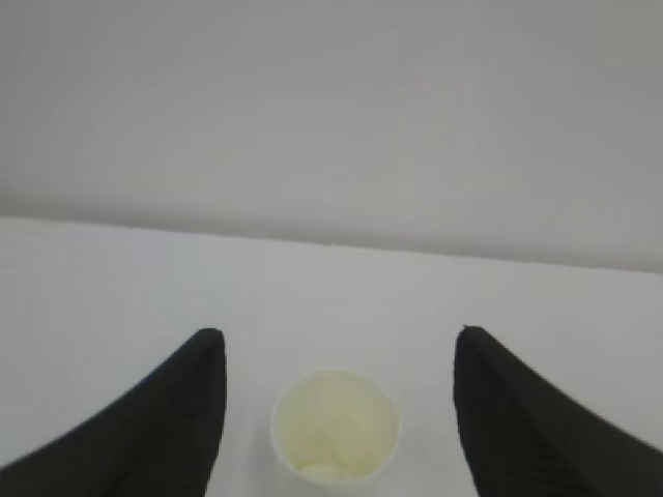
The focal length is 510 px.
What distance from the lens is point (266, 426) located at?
35.9 centimetres

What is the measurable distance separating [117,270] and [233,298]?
11.5cm

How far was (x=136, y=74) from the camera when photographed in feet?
1.56

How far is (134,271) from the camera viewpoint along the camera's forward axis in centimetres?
48.0

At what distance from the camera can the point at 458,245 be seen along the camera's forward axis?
586 mm

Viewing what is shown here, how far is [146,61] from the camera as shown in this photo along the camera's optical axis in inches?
18.37

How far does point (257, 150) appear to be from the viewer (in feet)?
1.70

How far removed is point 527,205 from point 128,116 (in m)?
0.42

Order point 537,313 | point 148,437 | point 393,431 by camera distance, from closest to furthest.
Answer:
point 148,437 < point 393,431 < point 537,313

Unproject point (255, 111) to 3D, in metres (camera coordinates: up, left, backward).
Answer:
(0.116, 0.074, -0.492)

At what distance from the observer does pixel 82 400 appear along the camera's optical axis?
362 mm

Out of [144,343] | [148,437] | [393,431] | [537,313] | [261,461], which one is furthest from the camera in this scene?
[537,313]

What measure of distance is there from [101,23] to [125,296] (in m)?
0.24

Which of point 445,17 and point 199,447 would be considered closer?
point 199,447

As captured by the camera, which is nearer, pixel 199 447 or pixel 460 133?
pixel 199 447

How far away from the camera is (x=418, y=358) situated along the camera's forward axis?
424 mm

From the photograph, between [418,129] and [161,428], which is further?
[418,129]

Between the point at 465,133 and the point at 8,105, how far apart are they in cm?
44.4

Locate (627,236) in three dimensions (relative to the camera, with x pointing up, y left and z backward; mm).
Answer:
(-6, -328, -572)

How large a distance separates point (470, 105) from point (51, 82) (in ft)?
1.29

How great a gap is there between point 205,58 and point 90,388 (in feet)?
0.96

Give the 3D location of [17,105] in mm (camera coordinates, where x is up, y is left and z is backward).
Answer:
(123, 305, -499)

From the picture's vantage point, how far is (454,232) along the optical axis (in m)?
0.57
